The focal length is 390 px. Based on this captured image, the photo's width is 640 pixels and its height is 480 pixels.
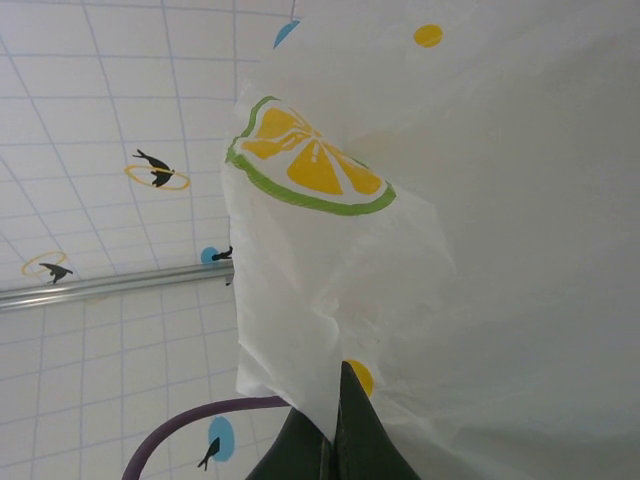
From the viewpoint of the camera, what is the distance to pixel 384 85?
0.785 feet

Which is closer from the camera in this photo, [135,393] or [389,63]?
[389,63]

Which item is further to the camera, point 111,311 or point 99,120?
point 111,311

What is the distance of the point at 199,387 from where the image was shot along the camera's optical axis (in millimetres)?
824

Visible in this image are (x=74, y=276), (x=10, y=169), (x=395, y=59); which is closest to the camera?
(x=395, y=59)

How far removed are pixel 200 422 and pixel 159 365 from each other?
0.150m

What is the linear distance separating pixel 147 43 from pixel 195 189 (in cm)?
28.8

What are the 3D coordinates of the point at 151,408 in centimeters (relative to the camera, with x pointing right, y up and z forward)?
(-34.9, -34.0, 78.6)

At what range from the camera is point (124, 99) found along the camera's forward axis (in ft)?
1.755

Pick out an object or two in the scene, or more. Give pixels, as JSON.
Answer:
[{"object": "plastic bag", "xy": [480, 260]}]

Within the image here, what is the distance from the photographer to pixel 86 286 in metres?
0.865

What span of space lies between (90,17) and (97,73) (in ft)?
0.240

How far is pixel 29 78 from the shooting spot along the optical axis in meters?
0.479

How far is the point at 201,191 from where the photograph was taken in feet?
2.397

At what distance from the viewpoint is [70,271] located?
32.62 inches

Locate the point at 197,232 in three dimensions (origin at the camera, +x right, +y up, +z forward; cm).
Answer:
(-27.0, 1.7, 83.7)

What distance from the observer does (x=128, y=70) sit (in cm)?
50.1

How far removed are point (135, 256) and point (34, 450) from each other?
396 millimetres
